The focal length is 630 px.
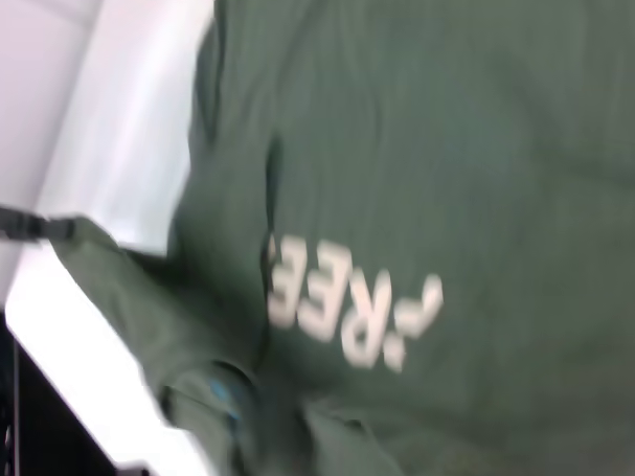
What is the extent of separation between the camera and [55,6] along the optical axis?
2.729ft

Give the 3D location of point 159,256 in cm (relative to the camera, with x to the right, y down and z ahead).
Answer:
(-13.9, 1.7, 55.9)

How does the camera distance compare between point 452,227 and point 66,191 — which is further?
point 66,191

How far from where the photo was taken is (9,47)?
2.655 feet

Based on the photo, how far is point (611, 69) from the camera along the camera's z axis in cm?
30.2

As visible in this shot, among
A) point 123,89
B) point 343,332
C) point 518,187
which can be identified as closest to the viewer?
point 518,187

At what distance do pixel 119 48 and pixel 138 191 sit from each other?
0.223 m

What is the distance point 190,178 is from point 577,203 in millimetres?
339

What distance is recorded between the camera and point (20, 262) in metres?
0.844

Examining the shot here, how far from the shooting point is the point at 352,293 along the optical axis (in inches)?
15.34

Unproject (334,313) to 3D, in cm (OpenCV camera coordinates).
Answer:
(1.0, 4.7, 39.7)

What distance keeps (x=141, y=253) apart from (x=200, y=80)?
0.170 metres

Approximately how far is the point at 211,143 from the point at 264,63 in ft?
0.256

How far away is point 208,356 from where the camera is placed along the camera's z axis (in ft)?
1.363

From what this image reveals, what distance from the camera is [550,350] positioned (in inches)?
11.41

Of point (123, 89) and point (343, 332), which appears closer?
point (343, 332)

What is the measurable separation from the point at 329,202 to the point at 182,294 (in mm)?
158

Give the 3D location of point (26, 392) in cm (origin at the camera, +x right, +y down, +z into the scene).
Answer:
(-36.4, 19.4, 80.1)

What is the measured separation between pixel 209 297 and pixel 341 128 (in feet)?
0.549

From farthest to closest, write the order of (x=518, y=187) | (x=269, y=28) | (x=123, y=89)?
1. (x=123, y=89)
2. (x=269, y=28)
3. (x=518, y=187)

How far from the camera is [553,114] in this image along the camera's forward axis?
318mm

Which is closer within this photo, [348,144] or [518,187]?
[518,187]

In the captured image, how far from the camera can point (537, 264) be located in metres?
0.304
